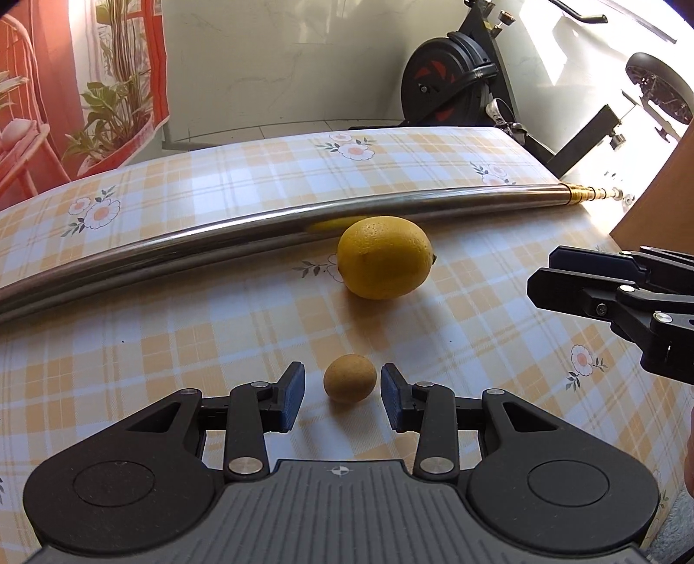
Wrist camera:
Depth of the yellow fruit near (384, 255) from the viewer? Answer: 18.7 centimeters from the camera.
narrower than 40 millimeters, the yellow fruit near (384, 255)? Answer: Nope
